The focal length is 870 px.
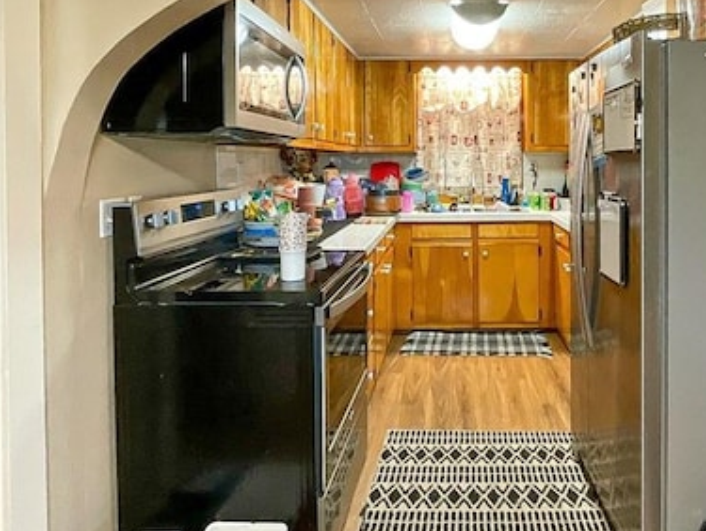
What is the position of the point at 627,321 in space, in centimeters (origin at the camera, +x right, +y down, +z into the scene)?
(80, 16, 249)

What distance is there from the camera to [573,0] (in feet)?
15.0

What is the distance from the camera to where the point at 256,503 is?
2503 millimetres

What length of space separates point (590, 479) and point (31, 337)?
2147 mm

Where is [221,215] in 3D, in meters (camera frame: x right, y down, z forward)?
(-0.51, -0.19, 3.47)

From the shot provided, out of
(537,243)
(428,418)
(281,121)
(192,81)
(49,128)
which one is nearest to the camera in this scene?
(49,128)

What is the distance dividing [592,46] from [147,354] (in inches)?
179

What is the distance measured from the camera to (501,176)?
688 centimetres

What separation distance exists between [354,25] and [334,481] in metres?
3.37

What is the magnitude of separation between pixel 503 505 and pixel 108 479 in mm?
1377

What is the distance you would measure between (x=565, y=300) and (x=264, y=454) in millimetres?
3435

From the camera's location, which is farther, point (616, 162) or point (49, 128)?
point (616, 162)

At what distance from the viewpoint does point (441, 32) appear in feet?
18.3

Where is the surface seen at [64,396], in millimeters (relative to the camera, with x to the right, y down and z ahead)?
(-714, 326, 2204)

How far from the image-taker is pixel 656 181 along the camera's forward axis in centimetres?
227

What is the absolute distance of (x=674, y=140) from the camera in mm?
2236

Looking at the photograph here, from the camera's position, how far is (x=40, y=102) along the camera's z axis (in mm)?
2040

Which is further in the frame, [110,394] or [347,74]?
[347,74]

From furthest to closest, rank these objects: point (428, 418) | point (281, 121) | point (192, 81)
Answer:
point (428, 418) → point (281, 121) → point (192, 81)

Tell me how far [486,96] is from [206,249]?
4137mm

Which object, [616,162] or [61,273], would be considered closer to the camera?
[61,273]

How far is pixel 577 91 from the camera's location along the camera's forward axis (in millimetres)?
3326

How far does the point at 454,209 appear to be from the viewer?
652cm
